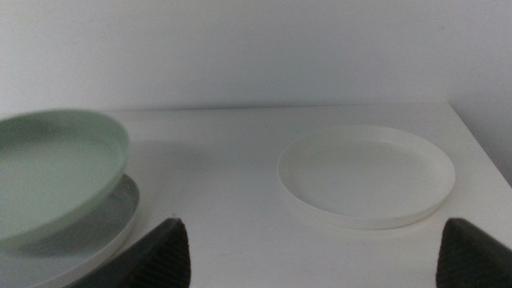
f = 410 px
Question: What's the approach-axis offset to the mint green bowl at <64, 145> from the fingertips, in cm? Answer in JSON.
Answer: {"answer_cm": 30}

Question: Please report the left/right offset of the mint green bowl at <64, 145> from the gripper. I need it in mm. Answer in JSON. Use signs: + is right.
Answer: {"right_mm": -246}

